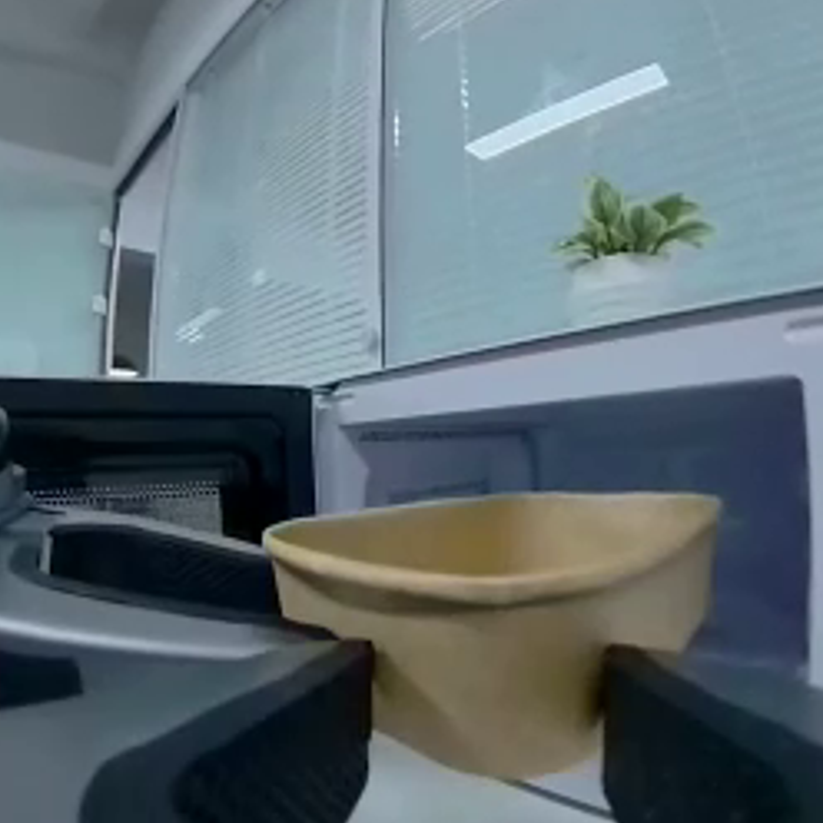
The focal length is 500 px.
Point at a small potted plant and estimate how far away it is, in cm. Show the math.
Pixel: (615, 257)
Edge pixels: (574, 231), (672, 280)
Span in the image = sqrt((672 - 574)**2 + (280 - 231)**2) = 110 px
Real span ~ 6.0 cm
Distance from the camera = focal length * real span / span in the image = 500 * 6.0 / 110 = 27.3 cm
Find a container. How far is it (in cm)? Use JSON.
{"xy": [489, 605], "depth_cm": 9.2}
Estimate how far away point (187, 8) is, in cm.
165.4
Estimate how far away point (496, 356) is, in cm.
25.3
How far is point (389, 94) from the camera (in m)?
0.80
